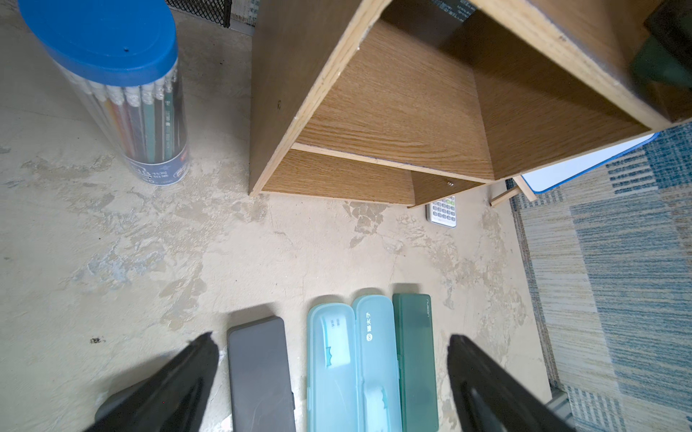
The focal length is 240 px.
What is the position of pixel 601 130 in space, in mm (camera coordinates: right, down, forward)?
(281, -79, 254)

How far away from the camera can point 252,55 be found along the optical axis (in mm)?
399

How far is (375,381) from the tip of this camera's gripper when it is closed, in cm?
33.5

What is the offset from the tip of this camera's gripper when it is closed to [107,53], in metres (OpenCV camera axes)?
(-0.126, -0.132, 0.038)

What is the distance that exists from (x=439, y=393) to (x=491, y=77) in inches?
19.74

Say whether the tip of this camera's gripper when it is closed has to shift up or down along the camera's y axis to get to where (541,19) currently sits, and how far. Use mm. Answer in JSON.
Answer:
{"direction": "up", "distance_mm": 136}

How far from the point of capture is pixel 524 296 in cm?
62.4

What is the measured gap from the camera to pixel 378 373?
0.369 metres

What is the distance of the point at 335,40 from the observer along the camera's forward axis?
0.404 feet

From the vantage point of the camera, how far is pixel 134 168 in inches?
10.04

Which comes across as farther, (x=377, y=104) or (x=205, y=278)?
(x=205, y=278)

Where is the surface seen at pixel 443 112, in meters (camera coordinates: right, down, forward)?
(0.142, -0.121, 0.320)

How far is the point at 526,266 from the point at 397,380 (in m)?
0.528

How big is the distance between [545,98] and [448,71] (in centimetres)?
12.3

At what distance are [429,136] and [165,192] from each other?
1.100ft

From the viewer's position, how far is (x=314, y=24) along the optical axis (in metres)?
0.153

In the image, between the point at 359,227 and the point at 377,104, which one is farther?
the point at 359,227

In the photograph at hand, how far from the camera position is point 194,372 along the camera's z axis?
0.077 metres

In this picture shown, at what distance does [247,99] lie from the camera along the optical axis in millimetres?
384

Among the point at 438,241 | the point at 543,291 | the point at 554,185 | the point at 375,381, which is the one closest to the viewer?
the point at 375,381

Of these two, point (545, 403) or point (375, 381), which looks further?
point (545, 403)

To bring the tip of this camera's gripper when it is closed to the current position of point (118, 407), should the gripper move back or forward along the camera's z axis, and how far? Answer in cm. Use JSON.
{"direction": "back", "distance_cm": 3.4}

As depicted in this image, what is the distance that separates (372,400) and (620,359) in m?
0.614

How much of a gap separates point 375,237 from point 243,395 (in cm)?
28.5

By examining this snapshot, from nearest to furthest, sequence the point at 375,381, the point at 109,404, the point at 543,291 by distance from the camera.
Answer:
the point at 109,404
the point at 375,381
the point at 543,291

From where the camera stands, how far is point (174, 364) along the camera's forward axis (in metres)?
0.077

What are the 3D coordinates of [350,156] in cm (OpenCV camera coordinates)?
(1.4, -4.9, 23.9)
